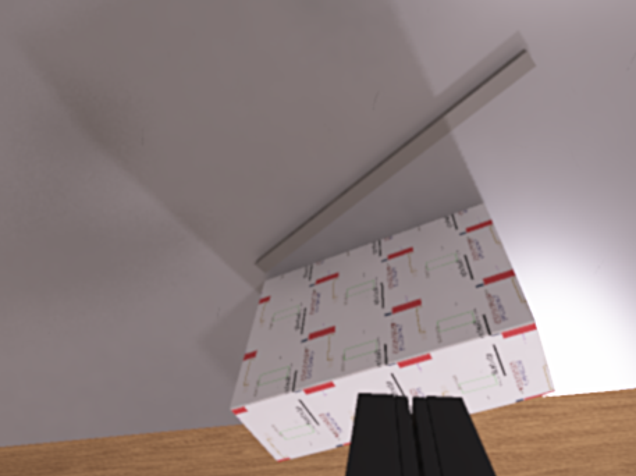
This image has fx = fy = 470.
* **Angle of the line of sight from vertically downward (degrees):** 33
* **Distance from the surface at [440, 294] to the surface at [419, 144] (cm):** 10.4
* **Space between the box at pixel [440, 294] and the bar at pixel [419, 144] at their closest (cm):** 1.1
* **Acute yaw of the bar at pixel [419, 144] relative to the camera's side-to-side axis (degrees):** 44
